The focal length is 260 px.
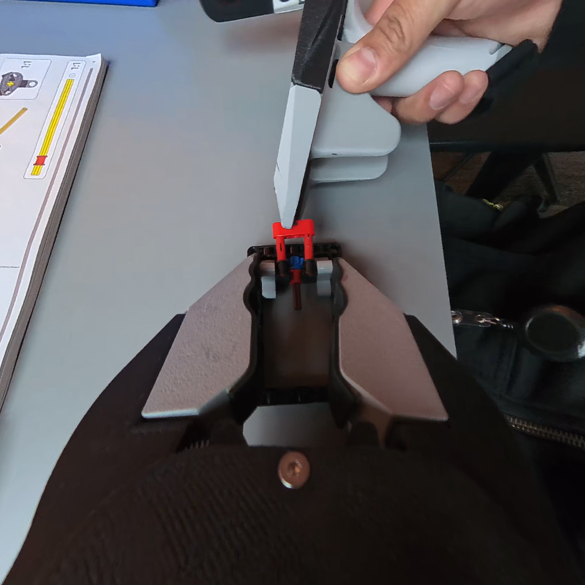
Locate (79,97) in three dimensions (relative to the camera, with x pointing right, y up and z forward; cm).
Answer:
(-15.8, 14.6, 19.5)

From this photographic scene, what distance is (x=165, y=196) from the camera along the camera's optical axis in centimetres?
17.8

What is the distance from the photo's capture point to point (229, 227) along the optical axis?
17.2 centimetres

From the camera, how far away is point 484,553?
0.135 ft

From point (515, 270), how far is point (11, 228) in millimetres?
327

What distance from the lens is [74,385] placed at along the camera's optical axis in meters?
0.14

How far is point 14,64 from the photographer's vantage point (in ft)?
0.67

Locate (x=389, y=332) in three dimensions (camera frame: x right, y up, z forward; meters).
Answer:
(0.032, -0.013, 0.086)

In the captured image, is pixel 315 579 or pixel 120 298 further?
pixel 120 298

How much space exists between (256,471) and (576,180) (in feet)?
4.91

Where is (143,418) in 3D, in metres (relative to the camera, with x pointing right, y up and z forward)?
(-0.035, -0.029, 0.064)

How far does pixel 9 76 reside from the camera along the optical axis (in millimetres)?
200

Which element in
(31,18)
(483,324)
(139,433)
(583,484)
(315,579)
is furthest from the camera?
(31,18)

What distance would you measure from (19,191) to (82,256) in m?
0.06

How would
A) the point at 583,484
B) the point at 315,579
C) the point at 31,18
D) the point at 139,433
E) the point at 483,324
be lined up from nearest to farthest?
1. the point at 315,579
2. the point at 139,433
3. the point at 583,484
4. the point at 483,324
5. the point at 31,18

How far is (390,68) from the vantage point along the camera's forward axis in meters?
0.12

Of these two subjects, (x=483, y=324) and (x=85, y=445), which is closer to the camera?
(x=85, y=445)

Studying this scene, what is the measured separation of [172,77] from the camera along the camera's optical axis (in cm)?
20.8

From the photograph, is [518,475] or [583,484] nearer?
[518,475]

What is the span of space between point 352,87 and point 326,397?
15.7 cm

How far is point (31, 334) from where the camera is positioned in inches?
6.01

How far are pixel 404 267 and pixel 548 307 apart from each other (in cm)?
7.7

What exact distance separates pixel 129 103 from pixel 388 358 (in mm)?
255
